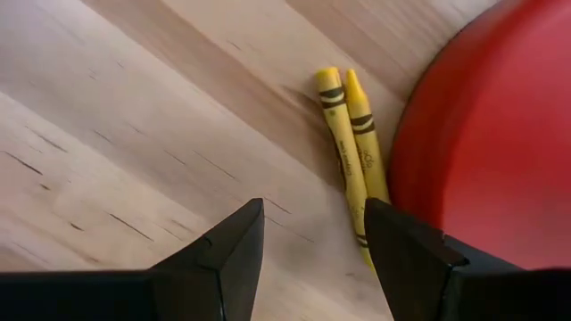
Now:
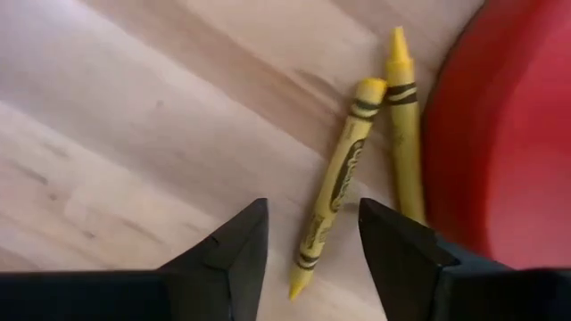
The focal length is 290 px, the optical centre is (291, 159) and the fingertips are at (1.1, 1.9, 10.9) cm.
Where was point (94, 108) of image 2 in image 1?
[94, 106]
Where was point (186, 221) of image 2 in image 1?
[175, 219]
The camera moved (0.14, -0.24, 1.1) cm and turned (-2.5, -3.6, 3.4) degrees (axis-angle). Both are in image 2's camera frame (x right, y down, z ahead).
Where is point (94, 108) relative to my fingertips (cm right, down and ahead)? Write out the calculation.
Match in image 1: (94, 106)
Lens distortion: small
With the camera's turn undone = (94, 106) rotated by (2.5, 3.6, -3.4) degrees = (115, 106)
Shift in x = 115 - 94 = 21 px
Pixels from centre = 115 - 291 = -176 px
Depth = (focal length * move right - pixels from centre * move ahead) / shift = (290 * 0.14 - (-176) * 1.1) / 21 = (40.6 - (-193.6)) / 21 = 234.2 / 21 = 11.2 cm
Right of the camera = (x - centre x) * depth / focal length = (94 - 291) * 11.2 / 290 = -7.6 cm
Down from the camera = (y - centre y) * depth / focal length = (108 - 159) * 11.2 / 290 = -2.0 cm
From the fingertips = (right, down, depth) - fingertips = (-7.6, -2.0, 11.2) - (1.1, 1.9, 10.9) = (-8.7, -3.9, 0.3) cm
Between the fingers? no
